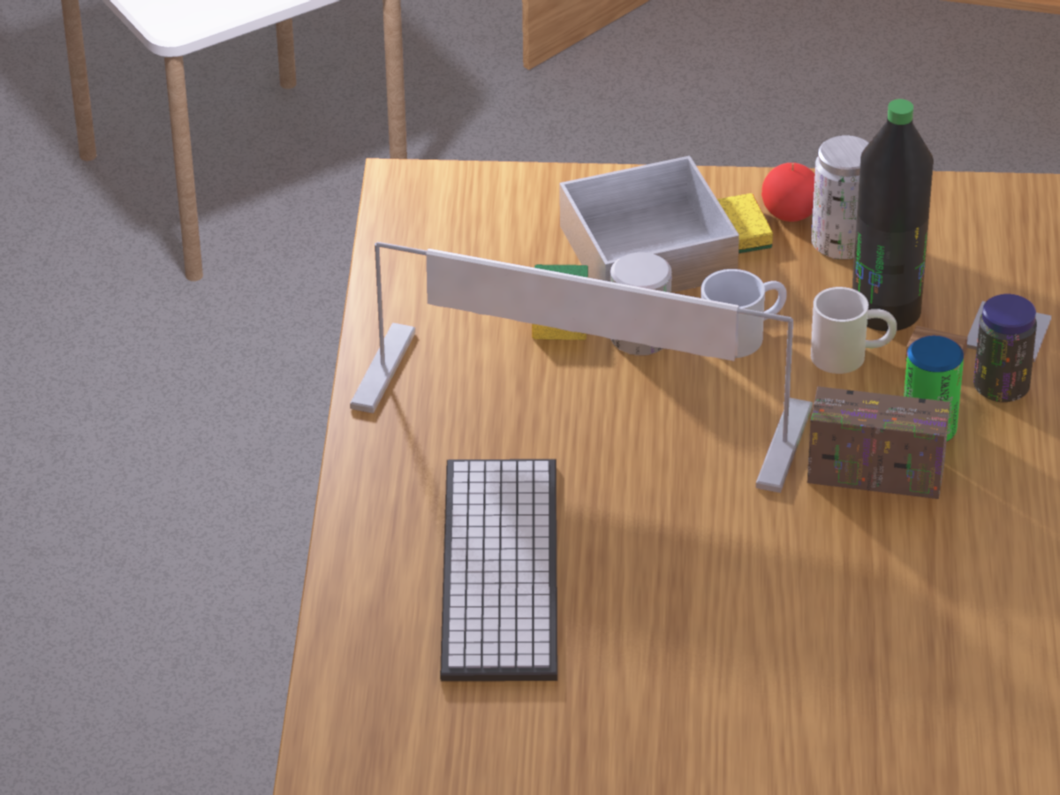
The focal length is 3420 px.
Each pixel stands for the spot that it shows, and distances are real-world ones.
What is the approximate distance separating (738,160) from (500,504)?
5.907 feet

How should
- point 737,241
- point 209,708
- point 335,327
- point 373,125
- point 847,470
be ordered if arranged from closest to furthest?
point 847,470
point 737,241
point 209,708
point 335,327
point 373,125

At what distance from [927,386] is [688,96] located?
1.870 metres

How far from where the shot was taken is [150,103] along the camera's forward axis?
5806 mm

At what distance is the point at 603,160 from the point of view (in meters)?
5.670

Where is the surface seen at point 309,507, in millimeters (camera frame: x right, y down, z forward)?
(-324, 162, 5031)

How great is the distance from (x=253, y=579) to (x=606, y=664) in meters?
1.212

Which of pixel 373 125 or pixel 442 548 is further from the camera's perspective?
pixel 373 125

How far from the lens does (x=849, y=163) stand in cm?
425.7

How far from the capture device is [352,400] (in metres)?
4.133

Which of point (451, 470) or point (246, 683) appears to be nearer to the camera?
point (451, 470)

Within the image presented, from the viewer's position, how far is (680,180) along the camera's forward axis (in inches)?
174.00

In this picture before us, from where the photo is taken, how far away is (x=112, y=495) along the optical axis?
505.6 centimetres

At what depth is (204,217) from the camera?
556.4 centimetres

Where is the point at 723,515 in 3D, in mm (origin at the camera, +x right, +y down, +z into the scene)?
(226, 137, 3987)

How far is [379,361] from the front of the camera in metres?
4.186

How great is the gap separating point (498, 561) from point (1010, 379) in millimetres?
676

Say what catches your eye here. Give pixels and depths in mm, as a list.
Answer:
- can (935, 374): 3999 mm
- jar (1005, 348): 4072 mm
